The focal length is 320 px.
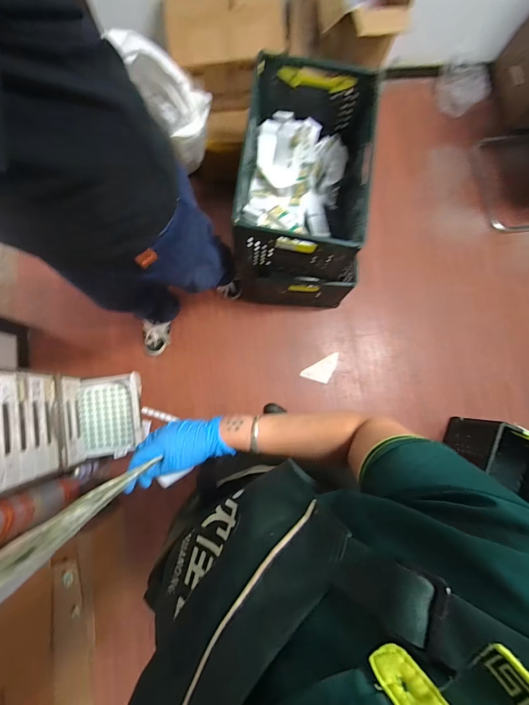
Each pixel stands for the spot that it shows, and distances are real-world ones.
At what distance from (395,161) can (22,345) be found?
192.5 centimetres

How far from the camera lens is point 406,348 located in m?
1.492

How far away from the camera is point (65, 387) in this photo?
1019 millimetres

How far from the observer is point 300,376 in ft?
4.787

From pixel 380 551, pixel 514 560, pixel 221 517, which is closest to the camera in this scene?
pixel 514 560

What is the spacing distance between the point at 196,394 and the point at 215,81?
1.270 m

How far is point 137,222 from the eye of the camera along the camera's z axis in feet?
1.849

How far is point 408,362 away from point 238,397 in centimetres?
81.8

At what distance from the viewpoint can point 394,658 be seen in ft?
0.531

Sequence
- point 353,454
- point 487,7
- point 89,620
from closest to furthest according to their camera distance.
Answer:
1. point 353,454
2. point 89,620
3. point 487,7

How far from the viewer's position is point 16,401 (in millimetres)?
796

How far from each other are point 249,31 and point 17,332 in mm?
1487

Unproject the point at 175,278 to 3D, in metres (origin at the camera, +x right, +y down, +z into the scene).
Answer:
(-0.214, -0.177, 0.759)

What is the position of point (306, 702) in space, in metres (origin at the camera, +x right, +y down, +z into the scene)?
(0.023, 0.190, 0.172)

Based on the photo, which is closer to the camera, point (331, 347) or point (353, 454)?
point (353, 454)

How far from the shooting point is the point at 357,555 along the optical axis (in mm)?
216

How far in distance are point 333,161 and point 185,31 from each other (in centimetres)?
71.8

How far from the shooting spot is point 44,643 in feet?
2.292

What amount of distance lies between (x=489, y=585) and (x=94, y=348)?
5.084ft

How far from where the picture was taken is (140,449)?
0.449 m

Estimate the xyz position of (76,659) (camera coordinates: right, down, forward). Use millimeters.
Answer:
(-492, 801, 827)

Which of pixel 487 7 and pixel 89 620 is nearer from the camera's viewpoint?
pixel 89 620

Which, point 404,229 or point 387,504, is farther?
point 404,229
